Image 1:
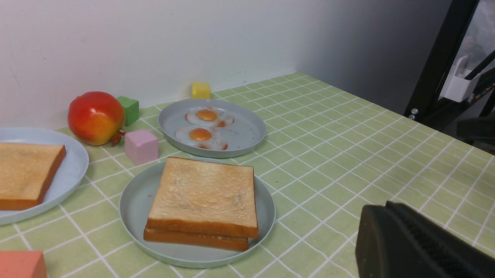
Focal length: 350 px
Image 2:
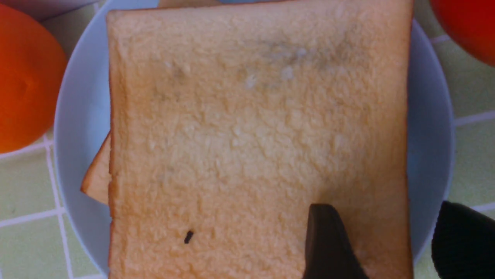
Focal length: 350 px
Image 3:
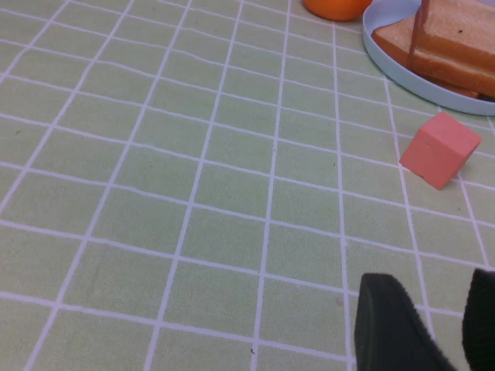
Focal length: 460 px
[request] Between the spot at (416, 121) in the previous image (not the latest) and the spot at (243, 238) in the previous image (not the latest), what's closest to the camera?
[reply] spot at (243, 238) in the previous image (not the latest)
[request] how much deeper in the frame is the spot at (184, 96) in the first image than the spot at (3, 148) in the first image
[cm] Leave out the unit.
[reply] 27
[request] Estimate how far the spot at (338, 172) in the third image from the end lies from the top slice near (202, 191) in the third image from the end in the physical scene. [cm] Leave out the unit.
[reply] 26
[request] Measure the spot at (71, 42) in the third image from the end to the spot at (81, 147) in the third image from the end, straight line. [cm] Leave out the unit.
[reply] 16
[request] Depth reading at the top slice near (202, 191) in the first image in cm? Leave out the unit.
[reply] 39
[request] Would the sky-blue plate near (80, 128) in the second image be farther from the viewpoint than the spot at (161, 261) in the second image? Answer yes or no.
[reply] yes
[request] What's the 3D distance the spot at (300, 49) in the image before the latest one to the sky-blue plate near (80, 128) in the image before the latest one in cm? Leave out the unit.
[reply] 12
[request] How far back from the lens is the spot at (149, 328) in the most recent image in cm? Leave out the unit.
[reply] 21
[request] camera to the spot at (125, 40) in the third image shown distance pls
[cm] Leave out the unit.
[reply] 37
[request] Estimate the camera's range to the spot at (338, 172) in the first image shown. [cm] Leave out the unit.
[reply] 56
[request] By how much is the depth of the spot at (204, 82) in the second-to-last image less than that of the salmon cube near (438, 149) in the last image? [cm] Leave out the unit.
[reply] 18
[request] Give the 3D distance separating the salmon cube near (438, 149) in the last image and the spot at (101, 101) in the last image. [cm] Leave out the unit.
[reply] 23
